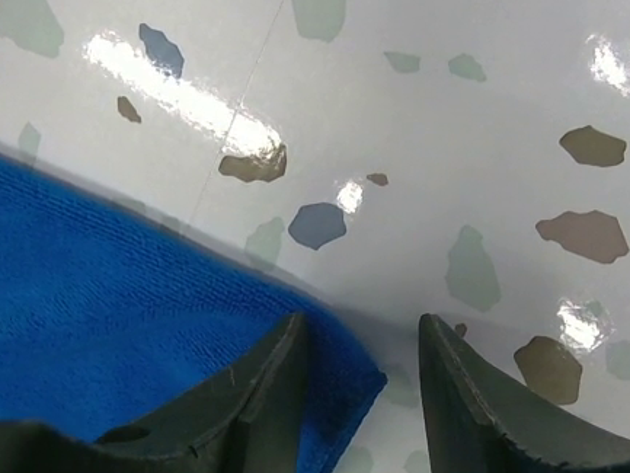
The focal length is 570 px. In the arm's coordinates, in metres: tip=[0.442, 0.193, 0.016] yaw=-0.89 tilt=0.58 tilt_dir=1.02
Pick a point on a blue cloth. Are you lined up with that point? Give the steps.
Blue cloth: pixel (45, 307)
Going straight down, the gripper lands at: (366, 318)
Error right in the picture: about -0.098 m
Error up in the picture: about -0.004 m
Picture right, in the arm's axes = (cos(yaw), sin(yaw)) = (cos(-0.89), sin(-0.89)) = (0.629, -0.777)
Picture up, in the arm's axes = (-sin(yaw), cos(yaw)) = (0.777, 0.629)
Move = error right * picture right + error up * picture up = -0.098 * (0.629, -0.777) + (-0.004) * (0.777, 0.629) = (-0.065, 0.074) m
New position = tip + move = (0.442, 0.193) + (-0.065, 0.074) = (0.377, 0.267) m
Distance to move = sqrt((-0.065)^2 + 0.074^2) = 0.098 m
Lined up (within 0.02 m)? 0.098 >= 0.02, so no
